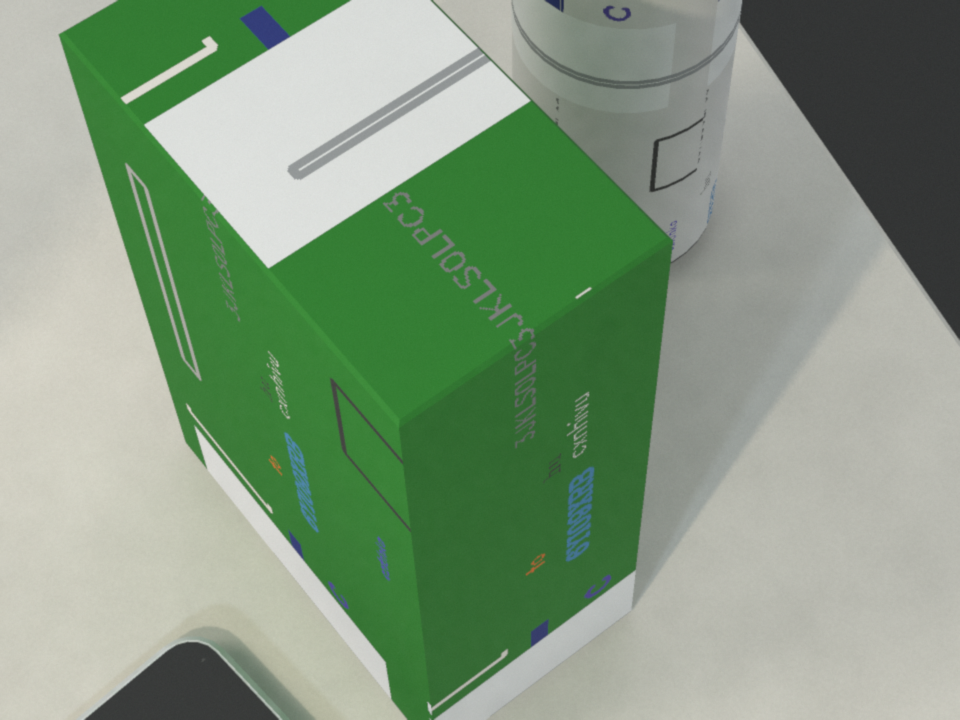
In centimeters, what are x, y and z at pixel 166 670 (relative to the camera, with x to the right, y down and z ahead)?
(-7.2, 7.2, 46.6)

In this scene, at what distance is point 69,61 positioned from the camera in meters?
0.37

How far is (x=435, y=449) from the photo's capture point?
0.34 metres

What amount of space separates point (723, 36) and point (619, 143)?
0.04 meters

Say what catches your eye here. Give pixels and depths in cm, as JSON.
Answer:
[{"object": "box", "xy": [389, 322], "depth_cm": 33.4}]

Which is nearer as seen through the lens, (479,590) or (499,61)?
(479,590)

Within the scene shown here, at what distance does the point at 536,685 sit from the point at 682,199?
0.410 feet

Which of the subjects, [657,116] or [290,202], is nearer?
[290,202]

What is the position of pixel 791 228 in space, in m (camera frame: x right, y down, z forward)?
(0.082, -0.035, 0.534)

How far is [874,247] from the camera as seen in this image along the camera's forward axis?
1.740 feet

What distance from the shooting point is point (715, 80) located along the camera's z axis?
0.47 metres

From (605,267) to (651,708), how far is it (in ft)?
0.53

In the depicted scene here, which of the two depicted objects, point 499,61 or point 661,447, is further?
point 499,61

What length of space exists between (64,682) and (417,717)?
86 mm

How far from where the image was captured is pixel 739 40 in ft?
1.86

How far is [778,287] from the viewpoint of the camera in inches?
20.65

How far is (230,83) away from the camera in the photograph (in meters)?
0.36

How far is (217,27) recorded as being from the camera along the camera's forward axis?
366mm
